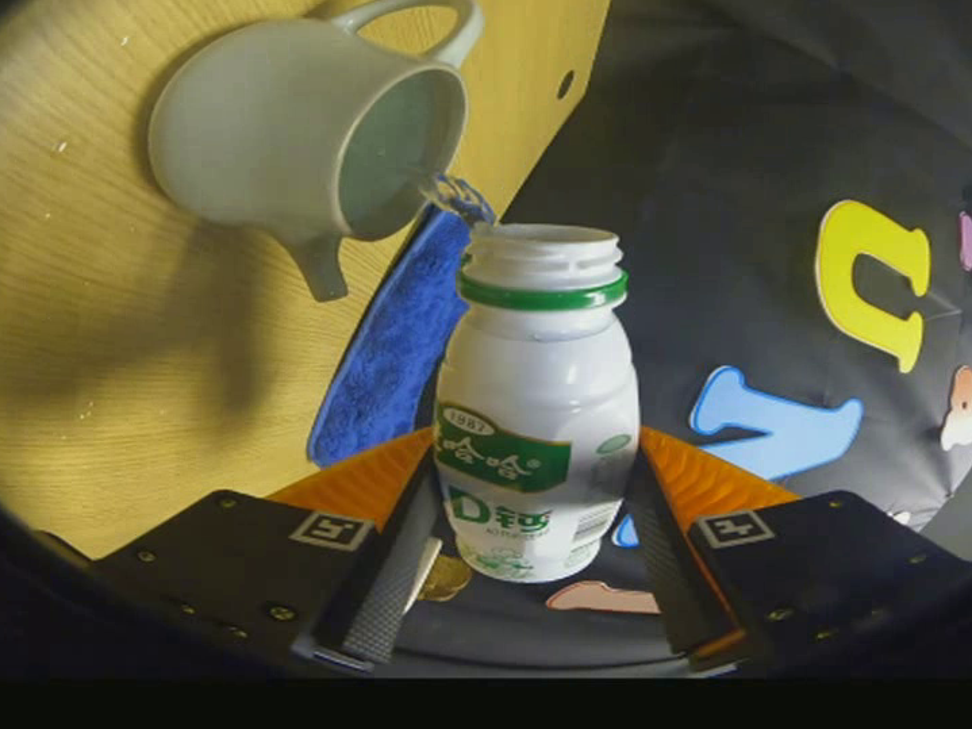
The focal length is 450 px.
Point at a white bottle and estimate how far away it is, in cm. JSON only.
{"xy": [537, 375], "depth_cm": 9.9}
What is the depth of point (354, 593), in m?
0.061
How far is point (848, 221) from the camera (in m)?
0.528
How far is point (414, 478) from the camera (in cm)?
11.1
